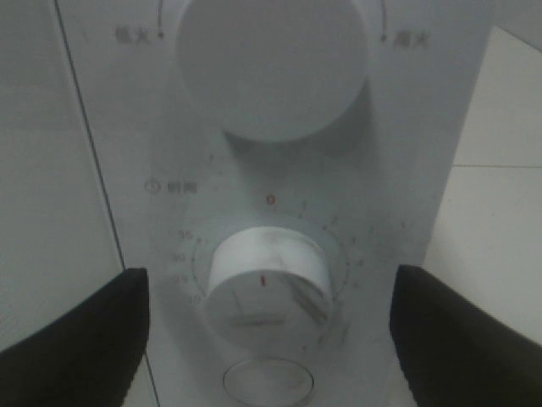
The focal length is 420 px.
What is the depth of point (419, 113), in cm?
10.3
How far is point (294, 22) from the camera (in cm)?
7.6
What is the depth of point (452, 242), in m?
0.316
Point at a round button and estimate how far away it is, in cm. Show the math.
Position in the image: (267, 384)
Edge pixels: (223, 381), (312, 381)
Size in the image = 312 - 223 = 89 px
Real size ≈ 3.5 cm
Distance = focal length * real size / size in the image = 420 * 3.5 / 89 = 16.5 cm
